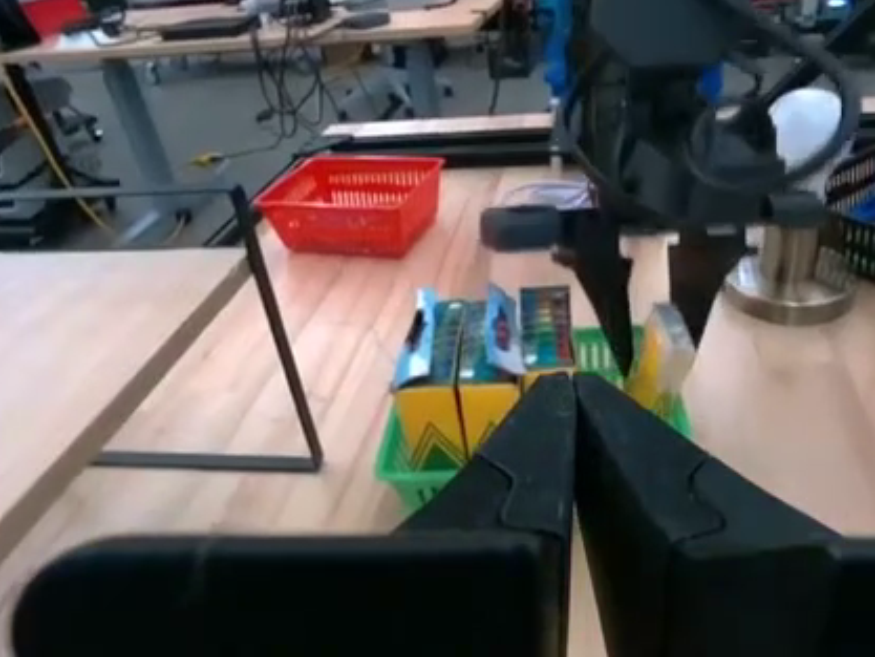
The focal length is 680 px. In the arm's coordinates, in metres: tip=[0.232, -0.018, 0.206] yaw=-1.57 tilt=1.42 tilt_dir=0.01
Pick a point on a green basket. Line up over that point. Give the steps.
Green basket: pixel (395, 467)
Going straight down, the gripper lands: below the image
Offset right in the image ≈ -0.084 m
Offset up in the image ≈ 0.165 m
Image right, in the arm's axes = (cos(yaw), sin(yaw)) = (cos(-1.57), sin(-1.57)) = (0.001, -1.000)
Image up, in the arm's axes = (-sin(yaw), cos(yaw)) = (1.000, 0.001)
Move = offset right × image right + offset up × image up = -0.084 × (0.001, -1.000) + 0.165 × (1.000, 0.001) = (0.165, 0.084) m
Target = tip + move = (0.232, -0.018) + (0.165, 0.084) = (0.397, 0.066) m
Distance to move = √(0.165² + 0.084²) = 0.185 m
Lined up before the move (within 0.02 m)? 0.185 ≥ 0.02, so no
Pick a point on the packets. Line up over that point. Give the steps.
Packets: pixel (487, 334)
Going straight down, the gripper lands: below the image
Offset right in the image ≈ -0.032 m
Offset up in the image ≈ 0.187 m
Image right, in the arm's axes = (cos(yaw), sin(yaw)) = (cos(-1.57), sin(-1.57)) = (0.001, -1.000)
Image up, in the arm's axes = (-sin(yaw), cos(yaw)) = (1.000, 0.001)
Move = offset right × image right + offset up × image up = -0.032 × (0.001, -1.000) + 0.187 × (1.000, 0.001) = (0.187, 0.032) m
Target = tip + move = (0.232, -0.018) + (0.187, 0.032) = (0.419, 0.014) m
Distance to move = √(0.187² + 0.032²) = 0.190 m
Lined up before the move (within 0.02 m)? 0.190 ≥ 0.02, so no
